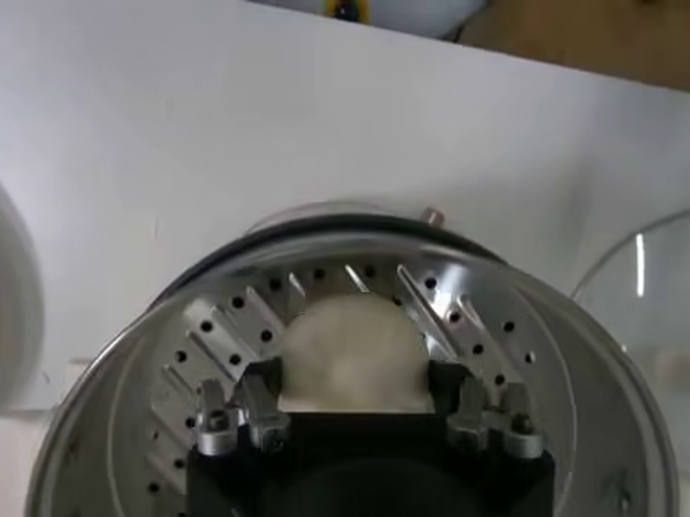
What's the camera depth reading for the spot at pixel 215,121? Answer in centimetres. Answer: 37.1
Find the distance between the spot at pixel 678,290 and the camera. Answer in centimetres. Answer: 43.5
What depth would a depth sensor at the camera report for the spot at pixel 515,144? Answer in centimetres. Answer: 39.7
